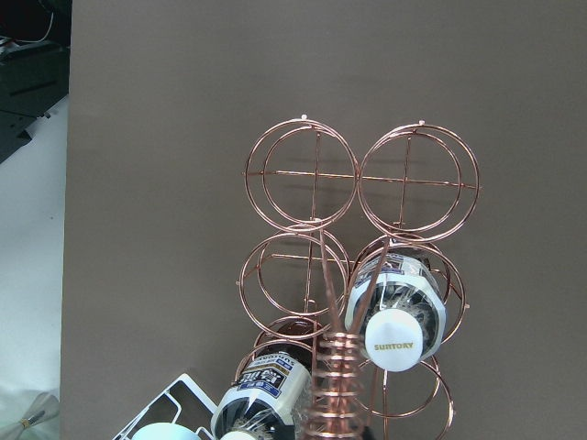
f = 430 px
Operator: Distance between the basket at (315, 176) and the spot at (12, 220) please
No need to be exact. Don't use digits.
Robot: eighteen inches
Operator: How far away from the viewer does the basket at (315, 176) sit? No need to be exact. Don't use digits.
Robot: eighteen inches
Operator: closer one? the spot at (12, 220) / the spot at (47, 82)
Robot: the spot at (47, 82)
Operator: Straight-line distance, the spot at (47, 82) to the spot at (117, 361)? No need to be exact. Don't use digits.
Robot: thirteen inches
